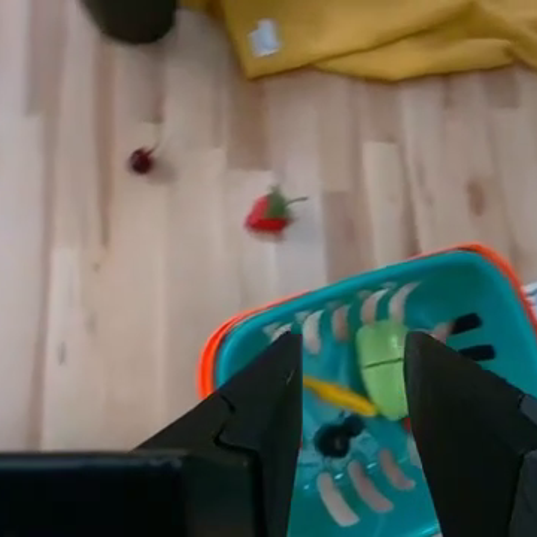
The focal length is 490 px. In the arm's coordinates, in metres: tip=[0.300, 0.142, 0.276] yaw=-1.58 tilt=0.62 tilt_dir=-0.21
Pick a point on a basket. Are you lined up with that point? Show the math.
Basket: pixel (363, 497)
Where the gripper would land if lowered straight down: (280, 389)
Offset right in the picture ≈ 0.062 m
Offset up in the picture ≈ -0.078 m
Picture right, in the arm's axes = (cos(yaw), sin(yaw)) = (cos(-1.58), sin(-1.58)) = (-0.009, -1.000)
Picture up, in the arm's axes = (-sin(yaw), cos(yaw)) = (1.000, -0.009)
Move = offset right × picture right + offset up × picture up = 0.062 × (-0.009, -1.000) + (-0.078) × (1.000, -0.009) = (-0.079, -0.061) m
Goal = tip + move = (0.300, 0.142) + (-0.079, -0.061) = (0.221, 0.081) m
Length of the move = √((-0.079)² + (-0.061)²) = 0.100 m
Lined up (within 0.02 m)? 0.100 ≥ 0.02, so no
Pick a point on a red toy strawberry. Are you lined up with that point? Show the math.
Red toy strawberry: pixel (270, 218)
Where the gripper would land if lowered straight down: (280, 389)
Offset right in the picture ≈ -0.011 m
Offset up in the picture ≈ 0.136 m
Picture right, in the arm's axes = (cos(yaw), sin(yaw)) = (cos(-1.58), sin(-1.58)) = (-0.009, -1.000)
Picture up, in the arm's axes = (-sin(yaw), cos(yaw)) = (1.000, -0.009)
Move = offset right × picture right + offset up × picture up = -0.011 × (-0.009, -1.000) + 0.136 × (1.000, -0.009) = (0.136, 0.010) m
Goal = tip + move = (0.300, 0.142) + (0.136, 0.010) = (0.436, 0.152) m
Length of the move = √(0.136² + 0.010²) = 0.136 m
Lined up (within 0.02 m)? 0.136 ≥ 0.02, so no
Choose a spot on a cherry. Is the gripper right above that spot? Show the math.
Cherry: pixel (140, 158)
Where the gripper would land if lowered straight down: (280, 389)
Offset right in the picture ≈ -0.120 m
Offset up in the picture ≈ 0.186 m
Picture right, in the arm's axes = (cos(yaw), sin(yaw)) = (cos(-1.58), sin(-1.58)) = (-0.009, -1.000)
Picture up, in the arm's axes = (-sin(yaw), cos(yaw)) = (1.000, -0.009)
Move = offset right × picture right + offset up × picture up = -0.120 × (-0.009, -1.000) + 0.186 × (1.000, -0.009) = (0.187, 0.118) m
Goal = tip + move = (0.300, 0.142) + (0.187, 0.118) = (0.487, 0.260) m
Length of the move = √(0.187² + 0.118²) = 0.221 m
Lined up (within 0.02 m)? 0.221 ≥ 0.02, so no
